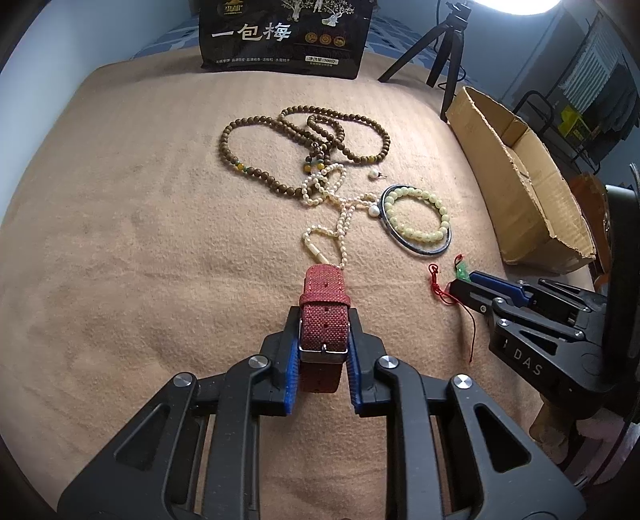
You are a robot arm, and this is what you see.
> Report the depth value at point (x=440, y=205). No need to be exact. Write numbers in words.
Two hundred two millimetres.
> What distance separates point (x=287, y=372) from the camera? No need to be exact. Write numbers in words.
Seventy-three millimetres.
> At what distance from the camera does point (x=316, y=142) appear? No need to be exact. Write numbers in words.
Two hundred ten millimetres.
> What's the range from the camera to point (x=160, y=305)? No need to be exact. Write numbers in words.
One hundred thirty-two millimetres.
> For point (x=410, y=141) and point (x=489, y=225), whose distance to the camera is larger?
Point (x=410, y=141).
